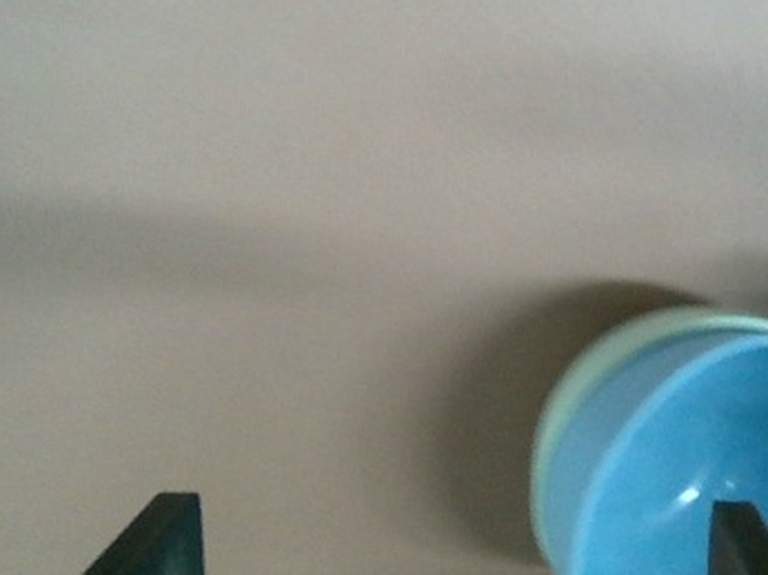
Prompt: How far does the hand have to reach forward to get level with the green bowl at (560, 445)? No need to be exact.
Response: 148 millimeters

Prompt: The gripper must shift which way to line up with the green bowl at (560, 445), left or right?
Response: right

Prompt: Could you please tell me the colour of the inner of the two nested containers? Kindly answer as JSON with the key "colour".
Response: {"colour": "blue"}

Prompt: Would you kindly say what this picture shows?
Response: The picture shows a blue bowl-like container nested in a pale green one on a plain greyish-beige surface, with dark gripper tips at the bottom edge.

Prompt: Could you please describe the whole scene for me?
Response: A blue bowl or cup sits inside a pale green one at the lower right, partly cut off by the edge of the photo. They rest on a plain greyish-beige surface and cast a dark shadow to their left. Two dark gripper fingertips are visible along the bottom edge.

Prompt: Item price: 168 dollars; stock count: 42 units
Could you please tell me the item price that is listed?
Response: The listed item price is 168 dollars.

